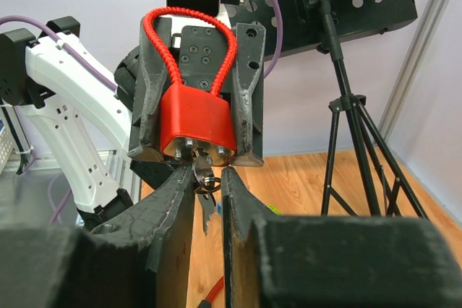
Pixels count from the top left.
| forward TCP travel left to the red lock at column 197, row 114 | 0.5 inches |
